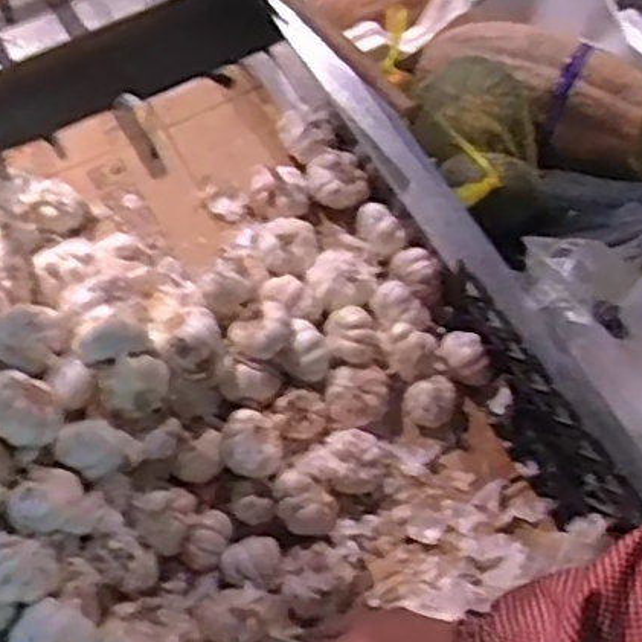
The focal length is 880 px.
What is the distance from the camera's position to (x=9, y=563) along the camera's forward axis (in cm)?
61.2

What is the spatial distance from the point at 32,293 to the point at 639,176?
63.7cm

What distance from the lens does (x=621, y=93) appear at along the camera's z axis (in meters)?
0.994

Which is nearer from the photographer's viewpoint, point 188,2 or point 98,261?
point 98,261

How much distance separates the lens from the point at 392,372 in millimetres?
763

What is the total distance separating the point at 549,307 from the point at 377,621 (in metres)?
0.325

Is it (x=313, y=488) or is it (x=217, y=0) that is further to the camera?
(x=217, y=0)

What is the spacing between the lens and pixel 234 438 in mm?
714

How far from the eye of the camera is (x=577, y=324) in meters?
0.744

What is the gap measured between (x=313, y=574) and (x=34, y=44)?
57.3 centimetres

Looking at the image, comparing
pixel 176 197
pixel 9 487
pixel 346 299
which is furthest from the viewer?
pixel 176 197

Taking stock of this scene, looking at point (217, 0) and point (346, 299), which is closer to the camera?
point (346, 299)

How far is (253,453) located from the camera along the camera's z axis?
70.6 cm

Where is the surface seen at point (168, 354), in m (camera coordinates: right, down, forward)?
(-0.122, 0.027, 0.703)

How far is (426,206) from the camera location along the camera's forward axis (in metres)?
0.805

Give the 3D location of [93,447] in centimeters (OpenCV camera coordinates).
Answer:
(-17.1, 9.6, 66.2)

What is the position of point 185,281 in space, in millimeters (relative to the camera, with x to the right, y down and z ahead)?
(-126, -36, 821)

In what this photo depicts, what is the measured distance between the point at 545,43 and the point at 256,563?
0.676 m

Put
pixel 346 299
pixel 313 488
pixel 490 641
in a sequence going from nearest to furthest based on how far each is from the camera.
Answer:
pixel 490 641 → pixel 313 488 → pixel 346 299

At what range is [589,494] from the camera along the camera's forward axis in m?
0.720

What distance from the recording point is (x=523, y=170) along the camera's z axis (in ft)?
3.064

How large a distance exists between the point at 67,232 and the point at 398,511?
40.2 centimetres

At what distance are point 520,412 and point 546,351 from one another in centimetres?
6.5
